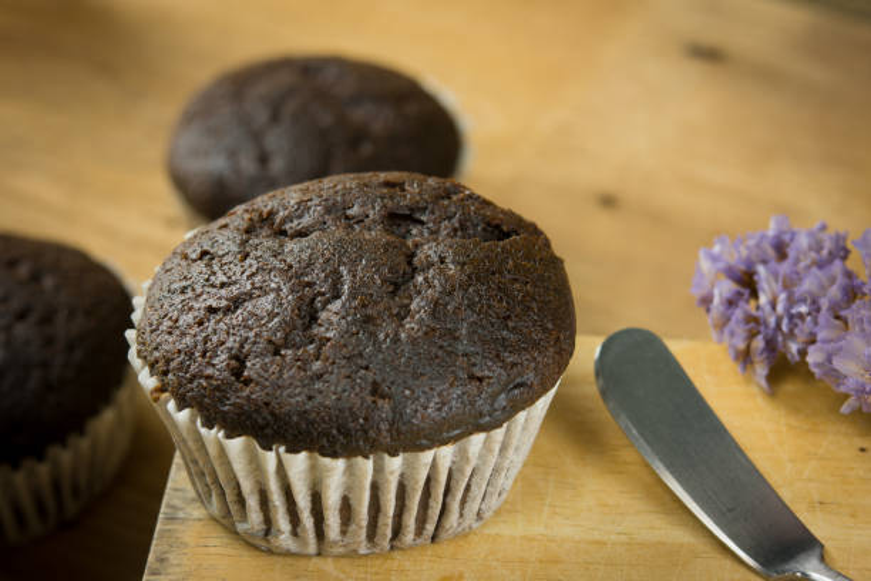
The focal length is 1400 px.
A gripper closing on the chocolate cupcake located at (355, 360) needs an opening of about 0.07 metres.
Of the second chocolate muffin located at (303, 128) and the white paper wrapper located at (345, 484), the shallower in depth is the white paper wrapper.
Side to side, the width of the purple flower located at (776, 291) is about 0.03 metres.
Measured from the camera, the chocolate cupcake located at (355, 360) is 0.21 metres away.
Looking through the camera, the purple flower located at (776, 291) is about 0.25 metres away.
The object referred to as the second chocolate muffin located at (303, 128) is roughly 0.07 metres long.
